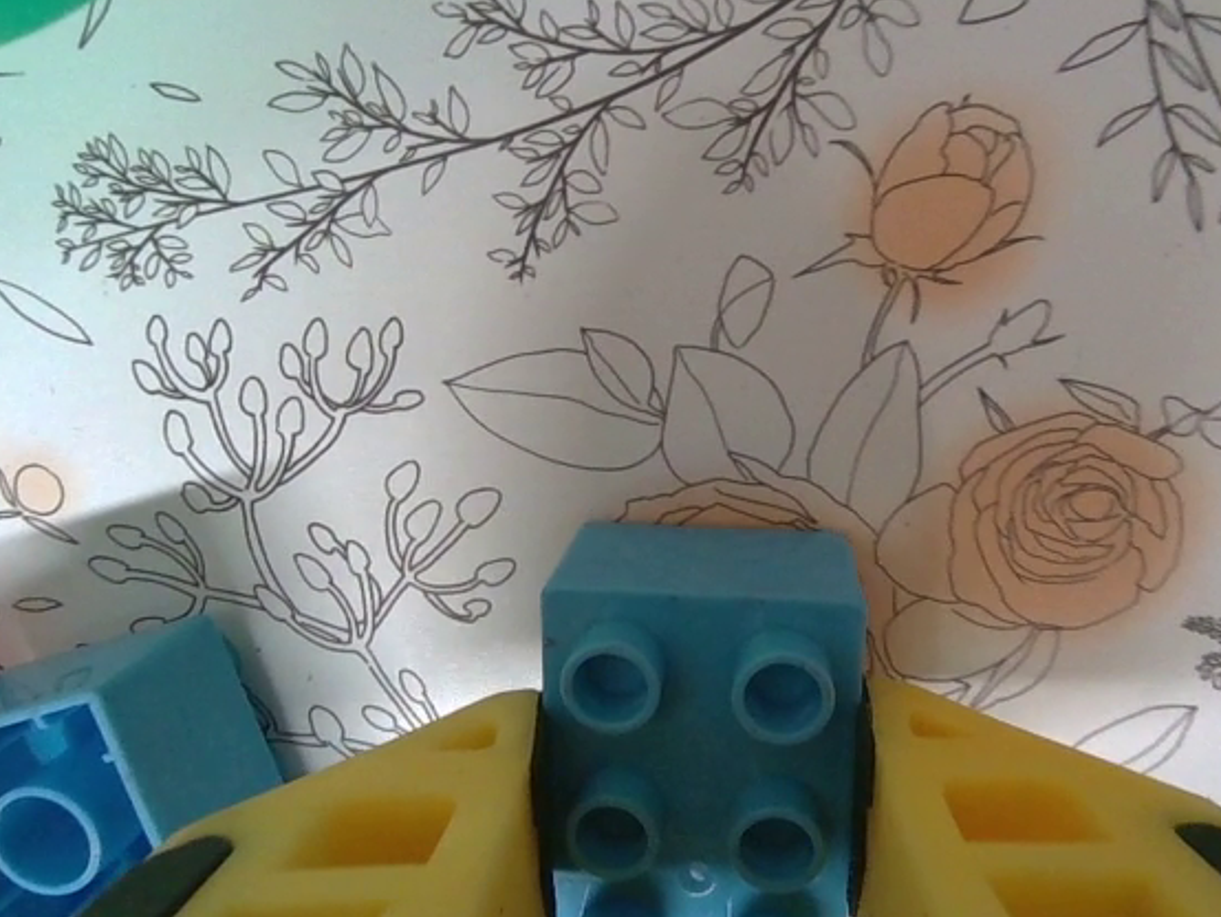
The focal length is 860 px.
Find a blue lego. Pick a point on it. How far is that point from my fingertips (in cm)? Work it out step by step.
Where the fingertips would meet: at (698, 732), depth ≈ 9.3 cm
Blue lego: at (704, 649), depth ≈ 8.2 cm
Ahead = object depth − fingertip depth = 8.2 − 9.3 = -1.1 cm
Right of the fingertips ≈ 0.0 cm
Down from the fingertips ≈ -1.2 cm
Straight-line distance = √(ahead² + right² + down²) = √((-1.1)² + 0.0² + (-1.2)²) = 1.6 cm
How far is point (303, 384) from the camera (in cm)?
10.3
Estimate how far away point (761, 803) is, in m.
0.082
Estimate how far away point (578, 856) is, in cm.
8.3
